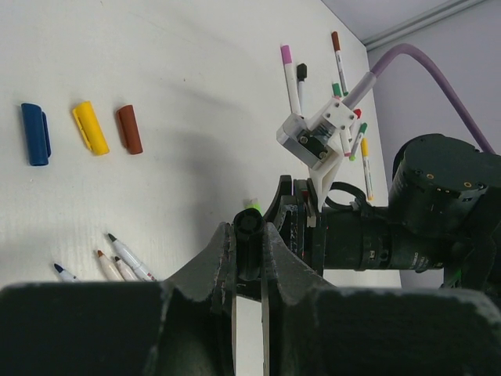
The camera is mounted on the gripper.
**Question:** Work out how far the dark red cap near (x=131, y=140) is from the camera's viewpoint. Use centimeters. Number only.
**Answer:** 26.1

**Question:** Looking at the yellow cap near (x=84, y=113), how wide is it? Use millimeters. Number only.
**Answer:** 14

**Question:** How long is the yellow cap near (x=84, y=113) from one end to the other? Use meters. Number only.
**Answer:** 0.040

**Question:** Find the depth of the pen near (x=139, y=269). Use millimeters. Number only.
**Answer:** 251

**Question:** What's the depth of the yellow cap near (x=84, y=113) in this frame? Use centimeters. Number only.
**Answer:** 23.4

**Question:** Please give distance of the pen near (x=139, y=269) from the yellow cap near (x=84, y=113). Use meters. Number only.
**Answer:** 0.130

